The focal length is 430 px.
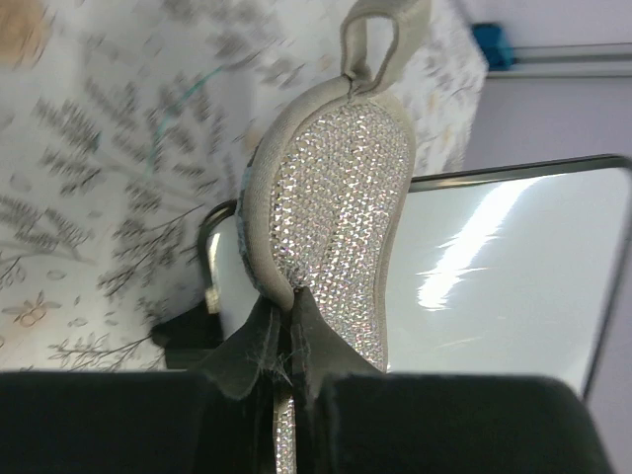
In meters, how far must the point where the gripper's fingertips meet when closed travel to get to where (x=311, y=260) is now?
0.021

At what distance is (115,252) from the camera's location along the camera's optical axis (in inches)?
6.81

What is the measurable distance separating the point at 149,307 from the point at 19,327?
5.5 centimetres

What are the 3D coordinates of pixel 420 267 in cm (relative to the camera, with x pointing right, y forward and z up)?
(4.8, 20.4, -1.4)

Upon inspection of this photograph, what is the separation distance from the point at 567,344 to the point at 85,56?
268 mm

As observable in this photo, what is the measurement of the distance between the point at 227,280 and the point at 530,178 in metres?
0.143

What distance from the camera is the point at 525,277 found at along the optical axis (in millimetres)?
216

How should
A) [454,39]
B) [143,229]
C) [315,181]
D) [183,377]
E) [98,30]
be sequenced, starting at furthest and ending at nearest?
[454,39] > [143,229] > [98,30] > [315,181] > [183,377]

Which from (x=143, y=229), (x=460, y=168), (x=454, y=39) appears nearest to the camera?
(x=143, y=229)

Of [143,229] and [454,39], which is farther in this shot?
[454,39]

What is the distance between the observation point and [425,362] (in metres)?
0.228

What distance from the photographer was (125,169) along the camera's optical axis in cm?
16.9

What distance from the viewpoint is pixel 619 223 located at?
8.36 inches

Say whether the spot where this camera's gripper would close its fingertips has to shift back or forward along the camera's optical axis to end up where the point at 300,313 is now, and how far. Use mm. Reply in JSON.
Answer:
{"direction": "back", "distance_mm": 35}

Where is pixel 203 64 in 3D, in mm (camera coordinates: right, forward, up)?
(-51, 190, 78)

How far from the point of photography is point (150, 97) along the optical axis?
17.2 centimetres

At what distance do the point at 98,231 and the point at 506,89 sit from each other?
0.526m

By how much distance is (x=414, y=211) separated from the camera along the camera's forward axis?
19.2 centimetres

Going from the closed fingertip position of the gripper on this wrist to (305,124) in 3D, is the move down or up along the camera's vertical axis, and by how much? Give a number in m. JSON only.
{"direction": "up", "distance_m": 0.052}

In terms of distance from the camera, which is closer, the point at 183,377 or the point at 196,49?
the point at 183,377

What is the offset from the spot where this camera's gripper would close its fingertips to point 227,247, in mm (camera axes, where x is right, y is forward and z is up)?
(-28, 34, 16)

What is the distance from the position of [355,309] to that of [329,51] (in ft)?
0.573

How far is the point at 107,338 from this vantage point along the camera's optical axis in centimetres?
17.9

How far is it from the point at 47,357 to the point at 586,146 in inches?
21.50

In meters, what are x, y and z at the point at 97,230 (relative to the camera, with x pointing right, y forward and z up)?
(-0.088, 0.165, 0.003)

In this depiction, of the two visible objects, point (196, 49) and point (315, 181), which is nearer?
point (315, 181)

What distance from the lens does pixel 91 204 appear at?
6.33 inches
